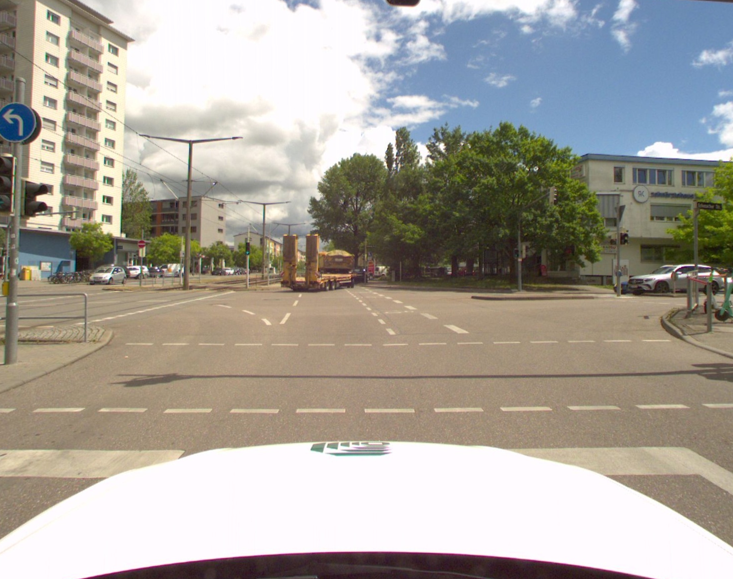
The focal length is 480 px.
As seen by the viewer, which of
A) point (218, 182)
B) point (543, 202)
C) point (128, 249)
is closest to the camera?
point (218, 182)

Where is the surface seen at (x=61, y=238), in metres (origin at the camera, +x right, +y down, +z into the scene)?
(-37.62, -6.24, 57.56)

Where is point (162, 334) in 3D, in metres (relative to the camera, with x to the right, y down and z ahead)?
(-4.45, 0.95, 10.38)

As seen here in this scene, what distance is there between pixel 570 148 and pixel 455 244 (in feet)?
34.5

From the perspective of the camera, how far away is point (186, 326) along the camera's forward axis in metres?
11.7

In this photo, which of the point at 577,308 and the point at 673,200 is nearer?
the point at 577,308

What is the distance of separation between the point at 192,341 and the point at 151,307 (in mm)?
9367

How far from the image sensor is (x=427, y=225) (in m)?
41.7

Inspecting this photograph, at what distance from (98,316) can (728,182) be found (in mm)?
44969

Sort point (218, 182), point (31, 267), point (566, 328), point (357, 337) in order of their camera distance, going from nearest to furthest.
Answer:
point (357, 337) < point (566, 328) < point (218, 182) < point (31, 267)

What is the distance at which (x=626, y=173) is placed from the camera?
40647mm

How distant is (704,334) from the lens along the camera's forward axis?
31.4 ft

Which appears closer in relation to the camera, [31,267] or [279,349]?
[279,349]

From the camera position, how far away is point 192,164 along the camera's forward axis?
100ft

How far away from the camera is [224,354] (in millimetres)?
8201

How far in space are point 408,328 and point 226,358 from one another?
15.7ft

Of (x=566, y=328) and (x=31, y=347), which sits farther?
(x=566, y=328)

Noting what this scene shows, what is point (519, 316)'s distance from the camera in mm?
13695

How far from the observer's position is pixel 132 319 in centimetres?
1329

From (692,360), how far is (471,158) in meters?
29.7

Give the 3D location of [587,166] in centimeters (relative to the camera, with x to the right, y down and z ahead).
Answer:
(1815, -1006, 4030)

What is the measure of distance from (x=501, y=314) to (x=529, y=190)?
20.9 m

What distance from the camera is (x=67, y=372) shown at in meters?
6.73
